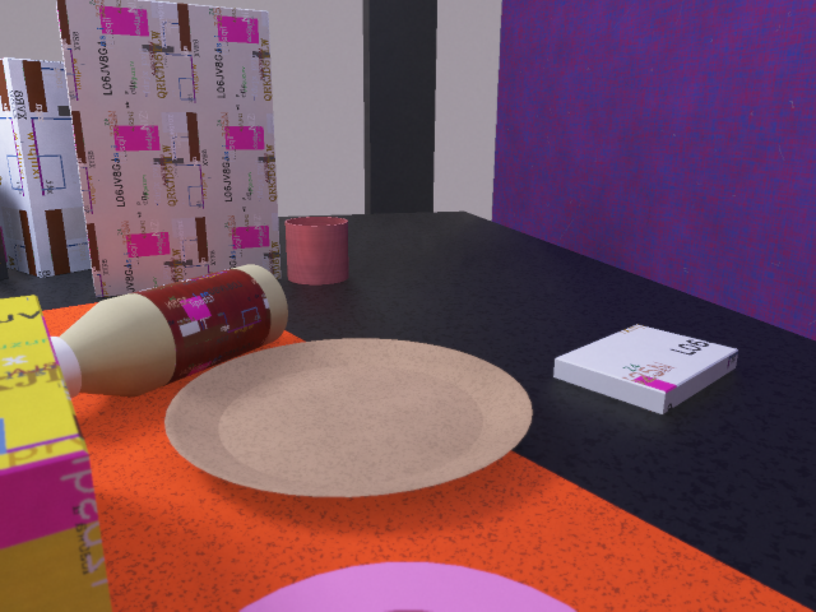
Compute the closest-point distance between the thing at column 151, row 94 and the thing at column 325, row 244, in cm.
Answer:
0.6
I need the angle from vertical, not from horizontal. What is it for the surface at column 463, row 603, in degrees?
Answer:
90
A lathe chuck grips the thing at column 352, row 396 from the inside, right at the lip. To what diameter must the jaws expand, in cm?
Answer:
16.4
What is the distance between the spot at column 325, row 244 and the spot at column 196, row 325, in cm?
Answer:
23.8
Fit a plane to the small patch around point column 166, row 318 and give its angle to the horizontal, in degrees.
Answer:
51
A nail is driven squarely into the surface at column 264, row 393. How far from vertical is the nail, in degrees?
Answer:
0
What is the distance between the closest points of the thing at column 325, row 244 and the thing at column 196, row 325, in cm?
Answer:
15.2
